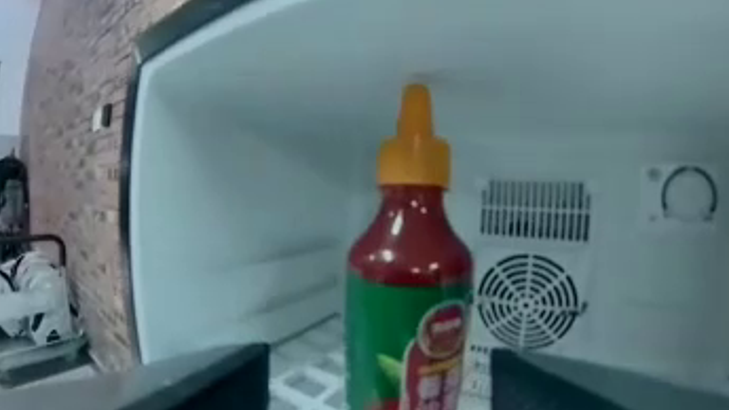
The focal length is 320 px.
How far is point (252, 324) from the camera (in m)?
0.217
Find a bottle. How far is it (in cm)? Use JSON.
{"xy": [406, 299], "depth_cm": 11.3}
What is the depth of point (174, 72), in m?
0.141
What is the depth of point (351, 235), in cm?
31.8
